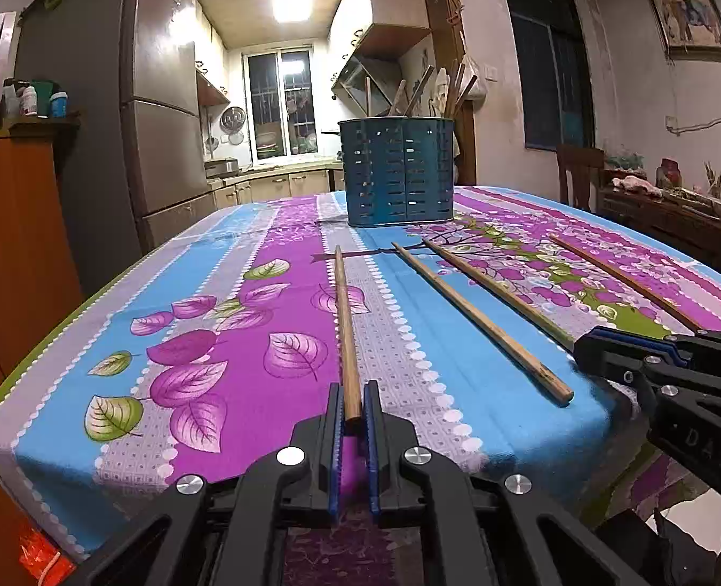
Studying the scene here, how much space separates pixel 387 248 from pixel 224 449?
0.25 meters

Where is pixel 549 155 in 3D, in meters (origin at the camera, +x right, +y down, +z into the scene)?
(1.166, -0.860, 1.658)

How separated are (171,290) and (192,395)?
0.17 metres

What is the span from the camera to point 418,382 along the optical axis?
14.3 cm

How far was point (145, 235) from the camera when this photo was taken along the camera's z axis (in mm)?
783

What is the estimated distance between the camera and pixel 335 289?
239 millimetres

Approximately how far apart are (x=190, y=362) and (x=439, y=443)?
0.14 m

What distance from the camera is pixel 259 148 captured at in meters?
3.31

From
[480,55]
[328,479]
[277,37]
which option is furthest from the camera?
[277,37]

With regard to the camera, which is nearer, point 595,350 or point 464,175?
point 595,350

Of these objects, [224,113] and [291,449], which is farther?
[224,113]

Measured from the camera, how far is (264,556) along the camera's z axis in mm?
41

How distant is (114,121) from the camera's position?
25.14 inches

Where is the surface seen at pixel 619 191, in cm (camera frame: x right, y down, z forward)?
(103.9, -41.7, 96.9)

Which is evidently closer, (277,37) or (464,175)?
(464,175)

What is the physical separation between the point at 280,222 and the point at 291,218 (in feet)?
0.10

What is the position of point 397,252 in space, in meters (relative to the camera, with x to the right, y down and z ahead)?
(0.036, -0.039, 0.317)

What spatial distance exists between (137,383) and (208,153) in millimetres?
3599

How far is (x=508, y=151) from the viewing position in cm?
158.4

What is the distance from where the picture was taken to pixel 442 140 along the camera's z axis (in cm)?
38.4

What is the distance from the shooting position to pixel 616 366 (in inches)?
4.38

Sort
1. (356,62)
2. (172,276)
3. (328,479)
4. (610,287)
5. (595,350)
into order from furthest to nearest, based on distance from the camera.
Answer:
(356,62), (172,276), (610,287), (595,350), (328,479)

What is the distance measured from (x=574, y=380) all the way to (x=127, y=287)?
398 millimetres
